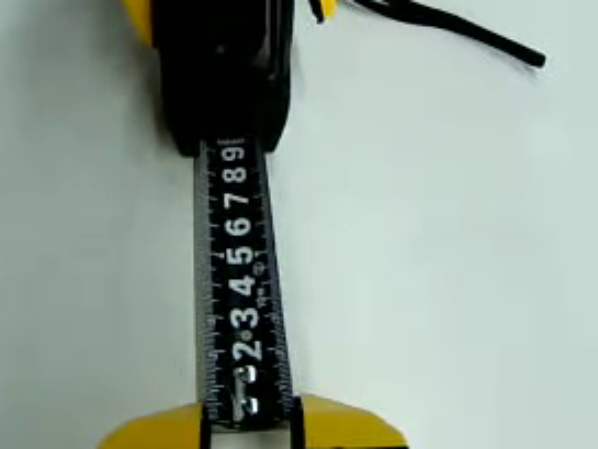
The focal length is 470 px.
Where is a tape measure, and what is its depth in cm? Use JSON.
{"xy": [247, 395], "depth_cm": 11.7}
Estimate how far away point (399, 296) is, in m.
0.14
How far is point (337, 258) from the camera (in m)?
0.15
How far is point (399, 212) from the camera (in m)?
0.16
